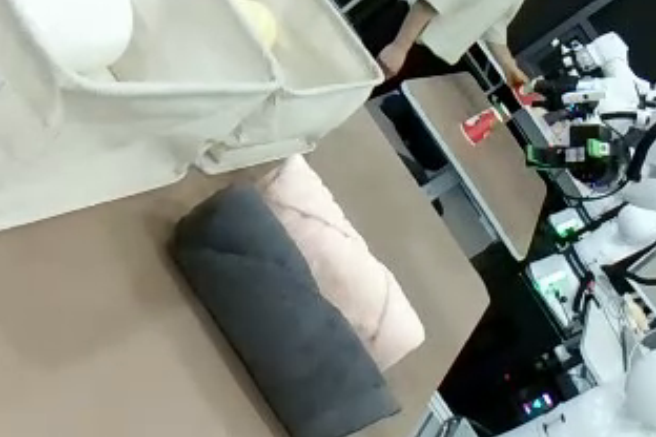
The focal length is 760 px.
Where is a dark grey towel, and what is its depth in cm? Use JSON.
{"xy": [314, 368], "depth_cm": 55.2}
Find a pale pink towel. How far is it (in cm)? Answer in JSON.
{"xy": [356, 282], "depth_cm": 69.1}
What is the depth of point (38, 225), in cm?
48.8
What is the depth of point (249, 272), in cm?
55.3
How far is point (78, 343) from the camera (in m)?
0.464
